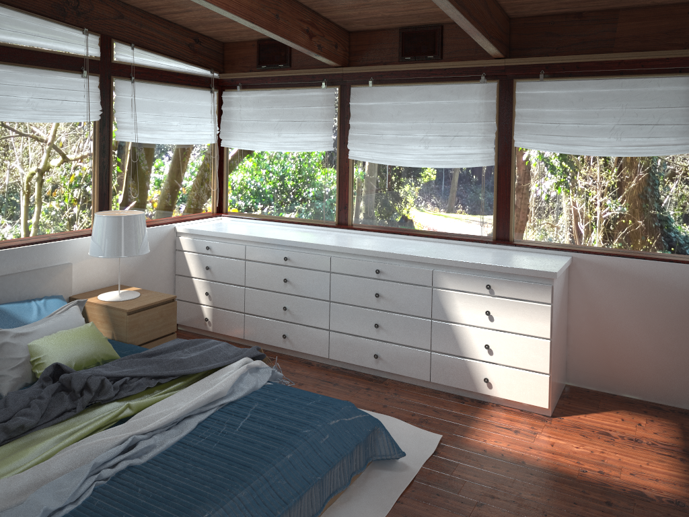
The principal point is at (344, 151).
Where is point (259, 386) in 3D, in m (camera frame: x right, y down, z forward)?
(-0.45, 1.25, 3.13)

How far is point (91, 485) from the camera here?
2.20m

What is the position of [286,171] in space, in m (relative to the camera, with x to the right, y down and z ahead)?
(-0.52, 0.17, 5.30)

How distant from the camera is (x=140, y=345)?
3.90 meters

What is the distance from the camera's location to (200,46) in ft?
17.9

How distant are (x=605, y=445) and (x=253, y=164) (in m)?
3.54

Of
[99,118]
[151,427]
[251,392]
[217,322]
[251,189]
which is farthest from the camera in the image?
[251,189]

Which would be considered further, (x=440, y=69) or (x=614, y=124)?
(x=440, y=69)

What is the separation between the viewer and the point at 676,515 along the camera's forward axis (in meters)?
2.60

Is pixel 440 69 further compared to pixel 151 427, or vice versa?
pixel 440 69

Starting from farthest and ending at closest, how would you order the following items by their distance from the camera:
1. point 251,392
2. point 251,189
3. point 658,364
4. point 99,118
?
point 251,189 > point 99,118 > point 658,364 > point 251,392

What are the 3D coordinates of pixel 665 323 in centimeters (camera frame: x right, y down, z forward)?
(203, 109, 372)

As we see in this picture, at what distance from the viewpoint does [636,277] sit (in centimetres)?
380

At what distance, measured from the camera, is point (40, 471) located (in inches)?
87.1

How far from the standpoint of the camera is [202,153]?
17.9ft

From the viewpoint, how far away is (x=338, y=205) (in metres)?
5.03

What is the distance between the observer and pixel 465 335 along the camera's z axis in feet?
12.3

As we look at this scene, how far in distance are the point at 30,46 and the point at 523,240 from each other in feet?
12.1

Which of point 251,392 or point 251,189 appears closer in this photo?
point 251,392

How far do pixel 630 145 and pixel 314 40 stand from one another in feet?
7.77

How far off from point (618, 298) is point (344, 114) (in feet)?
8.16

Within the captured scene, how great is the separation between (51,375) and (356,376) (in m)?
2.00

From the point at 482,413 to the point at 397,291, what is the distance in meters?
0.90
